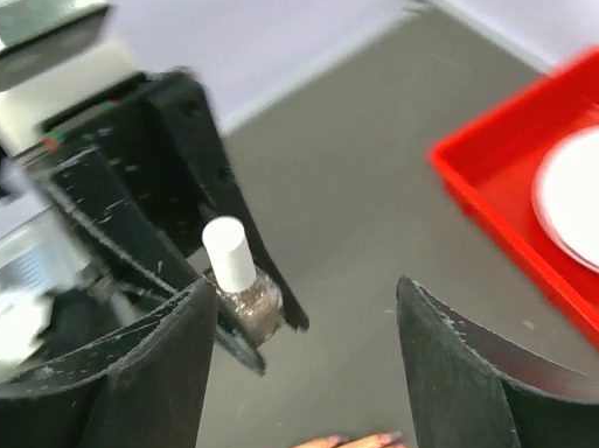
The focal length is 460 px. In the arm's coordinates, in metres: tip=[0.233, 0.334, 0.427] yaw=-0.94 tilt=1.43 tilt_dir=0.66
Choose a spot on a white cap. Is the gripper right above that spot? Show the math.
White cap: at (223, 236)
Going straight down, the gripper lands at: (377, 439)
Offset right in the picture ≈ -0.033 m
Offset up in the picture ≈ 0.026 m
Picture right, in the arm's axes = (cos(yaw), sin(yaw)) = (cos(-0.94), sin(-0.94)) = (0.590, -0.808)
Picture up, in the arm's axes = (-sin(yaw), cos(yaw)) = (0.808, 0.590)
Move = offset right × picture right + offset up × picture up = -0.033 × (0.590, -0.808) + 0.026 × (0.808, 0.590) = (0.002, 0.042) m
Target = tip + move = (0.233, 0.334) + (0.002, 0.042) = (0.235, 0.376) m
Distance to move = √(0.002² + 0.042²) = 0.042 m
Lined up (within 0.02 m)? 0.042 ≥ 0.02, so no
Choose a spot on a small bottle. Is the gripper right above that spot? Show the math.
Small bottle: at (252, 296)
Going straight down, the gripper lands at: (377, 439)
Offset right in the picture ≈ -0.031 m
Offset up in the picture ≈ 0.015 m
Picture right, in the arm's axes = (cos(yaw), sin(yaw)) = (cos(-0.94), sin(-0.94)) = (0.590, -0.808)
Picture up, in the arm's axes = (-sin(yaw), cos(yaw)) = (0.808, 0.590)
Move = offset right × picture right + offset up × picture up = -0.031 × (0.590, -0.808) + 0.015 × (0.808, 0.590) = (-0.006, 0.034) m
Target = tip + move = (0.233, 0.334) + (-0.006, 0.034) = (0.227, 0.368) m
Distance to move = √((-0.006)² + 0.034²) = 0.035 m
Lined up (within 0.02 m)? 0.035 ≥ 0.02, so no
